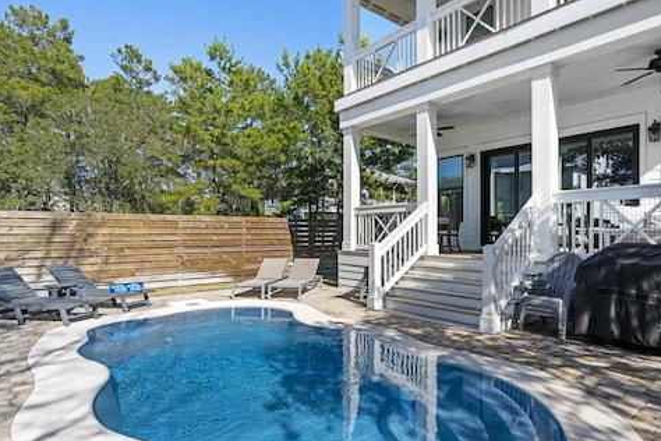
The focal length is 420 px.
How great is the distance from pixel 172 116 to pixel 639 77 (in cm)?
1567

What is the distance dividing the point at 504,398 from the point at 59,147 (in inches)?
665

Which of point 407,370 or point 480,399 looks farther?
point 407,370

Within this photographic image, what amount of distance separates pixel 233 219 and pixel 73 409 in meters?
10.2

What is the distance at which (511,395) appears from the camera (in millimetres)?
4073

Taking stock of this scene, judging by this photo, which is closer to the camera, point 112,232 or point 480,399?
point 480,399

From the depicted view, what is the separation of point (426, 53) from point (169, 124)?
1167 cm

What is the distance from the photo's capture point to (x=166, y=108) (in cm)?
1821

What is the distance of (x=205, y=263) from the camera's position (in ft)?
44.6

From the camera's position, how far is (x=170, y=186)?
1753 cm

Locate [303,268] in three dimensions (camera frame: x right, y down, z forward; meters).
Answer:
(-0.67, 1.27, 11.23)

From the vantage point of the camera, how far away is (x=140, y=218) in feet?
41.1

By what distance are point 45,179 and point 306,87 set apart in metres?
9.35

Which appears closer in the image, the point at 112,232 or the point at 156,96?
the point at 112,232

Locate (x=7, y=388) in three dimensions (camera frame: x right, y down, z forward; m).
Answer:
(-3.30, 1.74, 4.73)

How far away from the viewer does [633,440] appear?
9.41ft

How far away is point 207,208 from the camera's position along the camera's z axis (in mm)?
16673

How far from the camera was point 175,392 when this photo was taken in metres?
5.06

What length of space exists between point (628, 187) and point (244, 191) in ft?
43.2

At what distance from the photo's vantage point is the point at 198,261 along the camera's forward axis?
44.2ft

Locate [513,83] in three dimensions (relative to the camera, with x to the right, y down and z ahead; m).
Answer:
(3.46, -2.58, 7.69)

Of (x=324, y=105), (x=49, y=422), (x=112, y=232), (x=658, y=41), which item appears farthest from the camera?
(x=324, y=105)

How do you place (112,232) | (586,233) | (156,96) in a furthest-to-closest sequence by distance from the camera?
1. (156,96)
2. (112,232)
3. (586,233)
